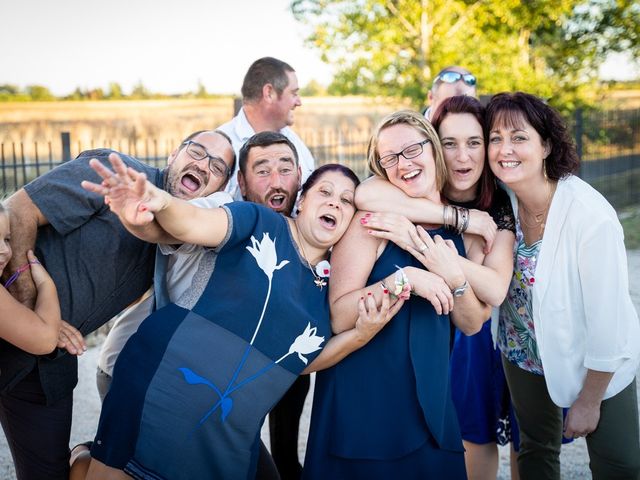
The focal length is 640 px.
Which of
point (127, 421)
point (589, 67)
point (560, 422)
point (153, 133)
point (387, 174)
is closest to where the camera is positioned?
point (127, 421)

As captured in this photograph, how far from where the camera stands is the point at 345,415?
259 centimetres

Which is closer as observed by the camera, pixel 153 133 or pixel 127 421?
pixel 127 421

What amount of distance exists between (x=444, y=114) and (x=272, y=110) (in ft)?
8.98

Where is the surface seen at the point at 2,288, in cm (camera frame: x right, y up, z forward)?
(-120, -18, 241)

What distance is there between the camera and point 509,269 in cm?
278

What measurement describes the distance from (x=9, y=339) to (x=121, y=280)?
51cm

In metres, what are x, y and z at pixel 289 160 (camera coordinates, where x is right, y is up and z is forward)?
(-0.15, 0.38, 3.05)

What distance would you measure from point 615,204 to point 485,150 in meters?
12.7

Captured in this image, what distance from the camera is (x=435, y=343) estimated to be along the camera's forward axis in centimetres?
260

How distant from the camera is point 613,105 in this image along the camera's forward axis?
17.8 m

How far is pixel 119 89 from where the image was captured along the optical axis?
26.8 meters

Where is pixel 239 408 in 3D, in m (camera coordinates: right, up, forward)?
(-0.30, -0.63, 2.37)

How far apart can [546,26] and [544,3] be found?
1.33 meters

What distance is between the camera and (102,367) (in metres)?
3.24

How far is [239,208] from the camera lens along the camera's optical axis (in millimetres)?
2404

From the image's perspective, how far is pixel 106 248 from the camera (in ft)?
8.91

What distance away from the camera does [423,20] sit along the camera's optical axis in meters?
12.7

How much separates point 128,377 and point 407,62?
474 inches

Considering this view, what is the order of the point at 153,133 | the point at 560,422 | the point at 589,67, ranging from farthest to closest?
the point at 153,133 > the point at 589,67 > the point at 560,422

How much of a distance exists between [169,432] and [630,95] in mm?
21933

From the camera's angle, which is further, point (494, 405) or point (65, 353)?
point (494, 405)

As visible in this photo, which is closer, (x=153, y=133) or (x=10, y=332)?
(x=10, y=332)
